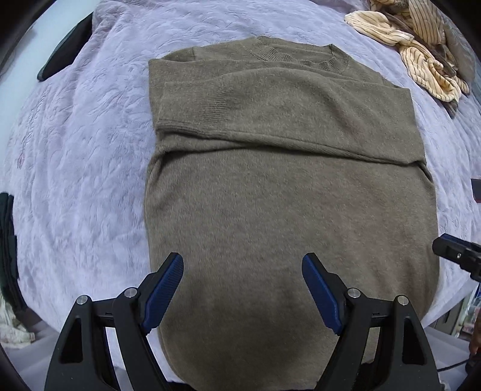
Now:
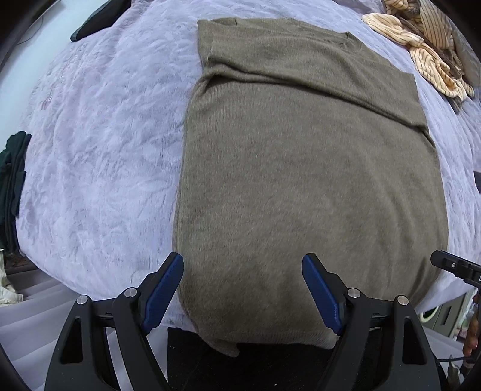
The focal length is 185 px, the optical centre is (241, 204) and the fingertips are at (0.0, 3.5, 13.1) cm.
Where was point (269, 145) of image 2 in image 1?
[235, 242]
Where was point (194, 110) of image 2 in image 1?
[151, 206]
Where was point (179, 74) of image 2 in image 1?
[132, 145]
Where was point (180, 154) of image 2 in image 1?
[148, 256]
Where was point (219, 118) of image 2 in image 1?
[179, 212]
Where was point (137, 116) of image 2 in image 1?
[99, 205]
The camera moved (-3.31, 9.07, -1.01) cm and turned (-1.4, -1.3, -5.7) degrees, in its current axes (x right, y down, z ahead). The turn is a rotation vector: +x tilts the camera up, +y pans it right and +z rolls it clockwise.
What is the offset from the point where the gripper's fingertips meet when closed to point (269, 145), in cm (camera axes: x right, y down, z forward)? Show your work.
Match in image 1: (235, 242)
Lens distortion: small
Without the rotation = (235, 242) rotated by (1.4, 1.3, 5.7) degrees = (236, 237)
Shift in y = 237 − 145 = 92 px
Pixels from centre = 237 − 204 = 33 px
Depth = (focal length × move down − pixels from centre × move ahead) / shift = (185 × 9.07 − 33 × (-1.01)) / 92 = (1677.95 − (-33.33)) / 92 = 1711.28 / 92 = 18.6 cm
Right of the camera ≈ 2.9 cm
Down from the camera ≈ -6.2 cm
Offset = (right, down, depth) − fingertips = (2.9, -6.2, 18.6) − (0.0, 3.5, 13.1) = (2.9, -9.7, 5.5) cm
Between the fingers? no
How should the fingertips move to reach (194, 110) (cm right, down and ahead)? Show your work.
Match in image 1: (151, 206)
Lens distortion: too large to triangulate
Depth ≈ 18.3 cm
Right of the camera ≈ -5.2 cm
Down from the camera ≈ -10.5 cm
Offset = (right, down, depth) − fingertips = (-5.2, -10.5, 18.3) − (0.0, 3.5, 13.1) = (-5.2, -14.0, 5.2) cm
Between the fingers? no
